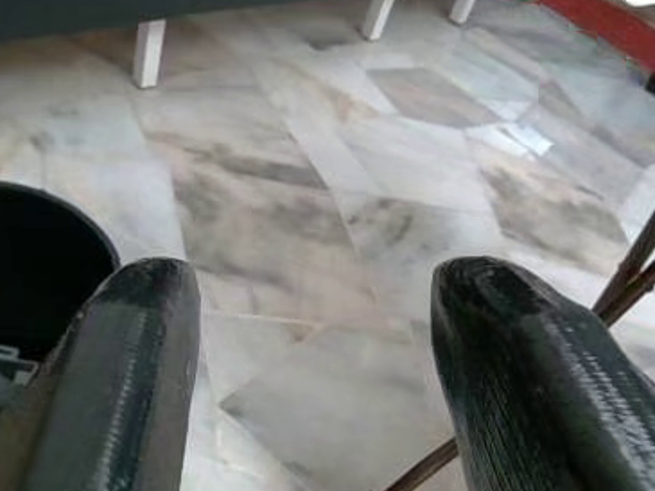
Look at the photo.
Distance of the point at (332, 271) from the lens in m? Answer: Approximately 1.20 metres
Please tell me the depth of the point at (340, 244) as seen from the camera. I need it in m. Answer: Approximately 1.25 metres
Estimate depth: the point at (216, 228). I need it in m. Answer: Approximately 1.19 metres
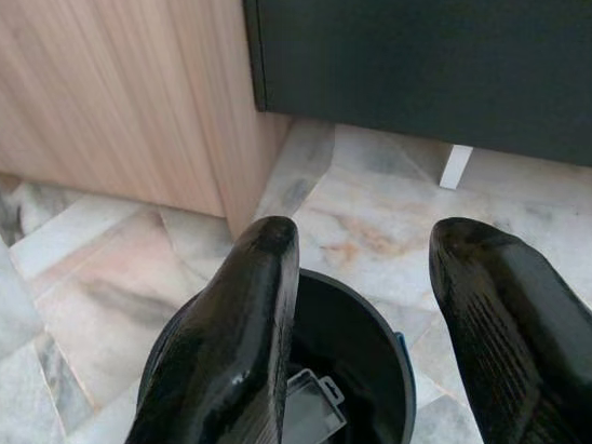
Distance of the container at (308, 415) from the lens in m? Answer: Approximately 0.65 metres
Please tell me the depth of the bin at (404, 372) as seen from the camera. I need it in m. Answer: Approximately 0.44 metres
Estimate depth: the point at (25, 130). I need it in m. Answer: Approximately 0.74 metres
